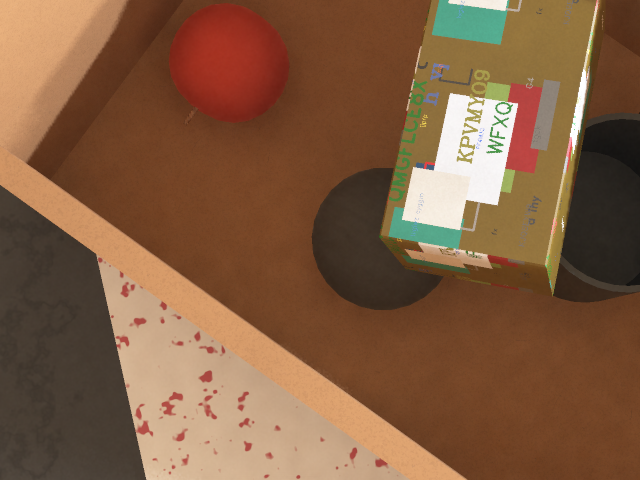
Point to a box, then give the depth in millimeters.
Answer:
[494,140], 520 millimeters

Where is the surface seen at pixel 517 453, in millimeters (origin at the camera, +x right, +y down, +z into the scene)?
(103, 111, 675)

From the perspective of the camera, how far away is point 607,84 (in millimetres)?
694

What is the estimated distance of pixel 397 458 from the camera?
0.460 m

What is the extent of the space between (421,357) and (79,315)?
0.182m

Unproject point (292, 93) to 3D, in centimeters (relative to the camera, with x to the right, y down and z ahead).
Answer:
(-1.5, -7.8, 69.3)

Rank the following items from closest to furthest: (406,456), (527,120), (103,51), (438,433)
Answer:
(406,456) < (527,120) < (103,51) < (438,433)

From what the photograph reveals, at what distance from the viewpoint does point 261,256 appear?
2.245ft

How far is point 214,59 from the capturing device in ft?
2.077

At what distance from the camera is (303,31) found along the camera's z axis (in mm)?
696

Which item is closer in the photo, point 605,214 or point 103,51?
point 103,51

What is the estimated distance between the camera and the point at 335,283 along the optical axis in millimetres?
635

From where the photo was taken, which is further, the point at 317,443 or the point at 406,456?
the point at 317,443

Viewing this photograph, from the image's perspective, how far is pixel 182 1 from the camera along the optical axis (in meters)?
0.698

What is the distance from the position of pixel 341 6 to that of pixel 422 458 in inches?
12.36

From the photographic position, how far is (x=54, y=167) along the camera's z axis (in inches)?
26.78

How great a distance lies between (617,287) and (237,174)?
8.37 inches

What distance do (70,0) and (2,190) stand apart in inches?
7.12
